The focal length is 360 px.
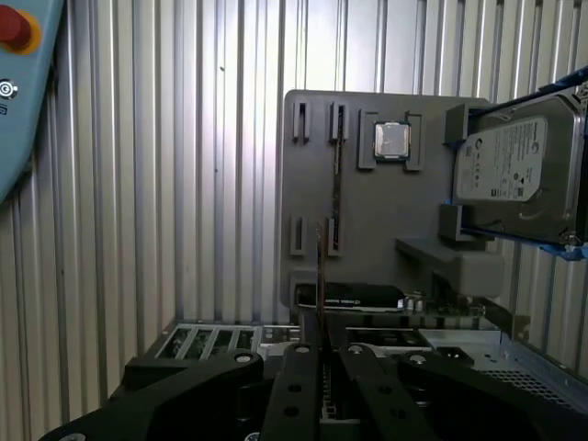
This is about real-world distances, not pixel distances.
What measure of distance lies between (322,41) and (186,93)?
0.464ft

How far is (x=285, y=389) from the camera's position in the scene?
0.085 metres

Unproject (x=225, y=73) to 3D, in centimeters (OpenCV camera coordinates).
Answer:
(-6.7, -14.6, 35.0)

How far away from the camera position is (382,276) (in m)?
0.368

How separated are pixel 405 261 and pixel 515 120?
0.161 m

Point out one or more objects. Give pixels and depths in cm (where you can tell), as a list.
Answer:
- pendant (18, 92): 31.0 cm
- square silver processor chip (392, 141): 34.3 cm
- tray (367, 230): 36.2 cm
- ram (320, 266)

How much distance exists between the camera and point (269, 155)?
360mm

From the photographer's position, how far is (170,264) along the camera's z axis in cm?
36.6

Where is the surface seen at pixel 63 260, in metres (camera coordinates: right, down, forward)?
(-0.231, 0.036, 0.360)

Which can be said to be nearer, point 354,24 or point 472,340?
point 354,24

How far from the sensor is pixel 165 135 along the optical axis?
353 mm

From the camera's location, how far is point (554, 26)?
1.186 ft

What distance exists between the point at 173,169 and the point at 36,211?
0.464 feet

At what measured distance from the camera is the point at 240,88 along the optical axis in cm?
35.2

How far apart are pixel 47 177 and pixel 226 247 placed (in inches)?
7.35

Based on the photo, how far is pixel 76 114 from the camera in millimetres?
346

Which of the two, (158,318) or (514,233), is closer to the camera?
(514,233)

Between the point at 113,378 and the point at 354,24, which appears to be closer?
the point at 354,24
